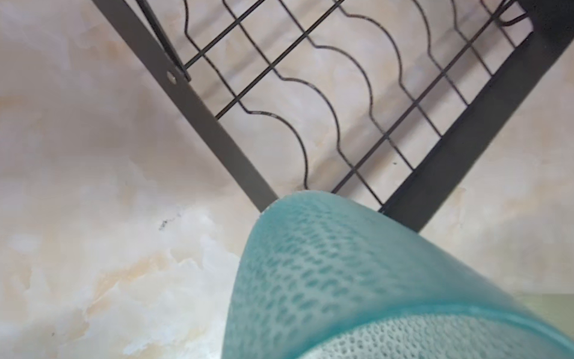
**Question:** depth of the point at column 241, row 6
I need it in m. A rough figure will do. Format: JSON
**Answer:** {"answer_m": 0.28}

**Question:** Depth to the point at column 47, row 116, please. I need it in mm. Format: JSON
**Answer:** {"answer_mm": 242}

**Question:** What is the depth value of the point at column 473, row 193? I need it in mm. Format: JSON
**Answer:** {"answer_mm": 361}

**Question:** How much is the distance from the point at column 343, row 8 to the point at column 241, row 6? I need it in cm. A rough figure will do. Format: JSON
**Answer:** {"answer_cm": 8}

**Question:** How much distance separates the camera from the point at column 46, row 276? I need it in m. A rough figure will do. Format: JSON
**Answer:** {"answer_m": 0.24}

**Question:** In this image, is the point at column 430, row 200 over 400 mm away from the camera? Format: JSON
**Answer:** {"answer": false}

